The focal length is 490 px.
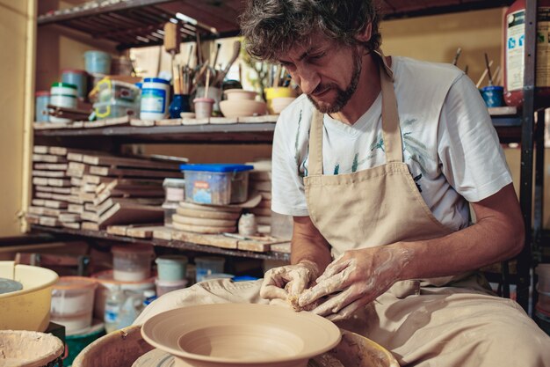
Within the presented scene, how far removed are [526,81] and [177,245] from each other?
6.63 feet

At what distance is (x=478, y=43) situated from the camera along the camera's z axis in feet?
14.1

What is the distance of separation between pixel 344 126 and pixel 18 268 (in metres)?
1.35

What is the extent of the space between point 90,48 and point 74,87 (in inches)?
33.8

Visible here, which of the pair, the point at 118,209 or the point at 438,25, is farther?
the point at 438,25

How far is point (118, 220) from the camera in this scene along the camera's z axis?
3316 millimetres

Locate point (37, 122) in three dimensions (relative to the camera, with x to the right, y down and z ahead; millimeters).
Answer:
(-1762, -450, 3652)

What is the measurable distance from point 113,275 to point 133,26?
201 cm

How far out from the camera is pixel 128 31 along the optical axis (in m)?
4.11

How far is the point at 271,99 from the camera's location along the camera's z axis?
281 cm

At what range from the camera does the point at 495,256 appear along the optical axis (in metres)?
1.52

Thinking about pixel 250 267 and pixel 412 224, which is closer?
pixel 412 224

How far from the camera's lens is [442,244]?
148 cm

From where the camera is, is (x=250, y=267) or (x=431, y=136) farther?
(x=250, y=267)

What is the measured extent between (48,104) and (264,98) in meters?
1.62

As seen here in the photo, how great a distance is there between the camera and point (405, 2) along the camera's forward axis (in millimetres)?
3180

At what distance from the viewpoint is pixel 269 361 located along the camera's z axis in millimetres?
1029

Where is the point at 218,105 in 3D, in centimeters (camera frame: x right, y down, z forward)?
(-36, -49, 309)

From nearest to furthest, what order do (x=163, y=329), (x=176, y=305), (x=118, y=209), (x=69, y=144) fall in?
(x=163, y=329) → (x=176, y=305) → (x=118, y=209) → (x=69, y=144)

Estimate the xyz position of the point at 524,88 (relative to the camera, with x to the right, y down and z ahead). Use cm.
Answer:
(103, -39, 203)

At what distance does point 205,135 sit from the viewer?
361 cm

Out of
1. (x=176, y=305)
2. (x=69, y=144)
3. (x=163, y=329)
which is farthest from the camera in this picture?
(x=69, y=144)

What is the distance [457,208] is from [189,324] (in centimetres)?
95
